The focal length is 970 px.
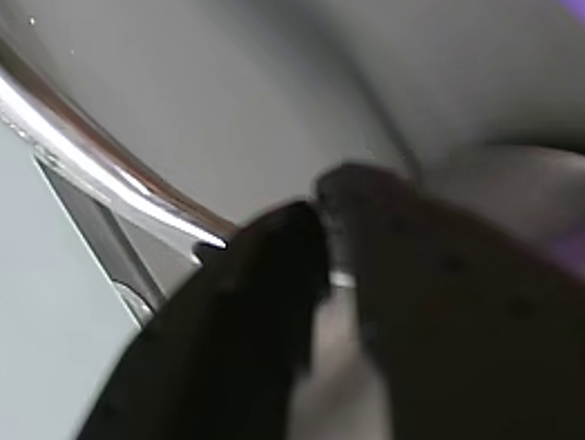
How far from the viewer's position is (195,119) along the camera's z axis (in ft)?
1.517

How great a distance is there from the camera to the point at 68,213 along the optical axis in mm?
606

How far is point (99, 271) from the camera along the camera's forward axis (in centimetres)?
61.6

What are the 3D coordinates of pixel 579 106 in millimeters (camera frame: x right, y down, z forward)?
(88, -36, 287)

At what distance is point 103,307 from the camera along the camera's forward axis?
2.011ft

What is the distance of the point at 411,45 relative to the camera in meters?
0.327

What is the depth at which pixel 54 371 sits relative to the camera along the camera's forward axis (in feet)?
1.940

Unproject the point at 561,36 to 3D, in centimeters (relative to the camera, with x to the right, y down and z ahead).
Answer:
(7.9, -5.6, 27.7)

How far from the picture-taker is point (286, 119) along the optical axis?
0.405m

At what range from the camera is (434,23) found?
1.032 feet

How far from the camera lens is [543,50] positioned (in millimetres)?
286
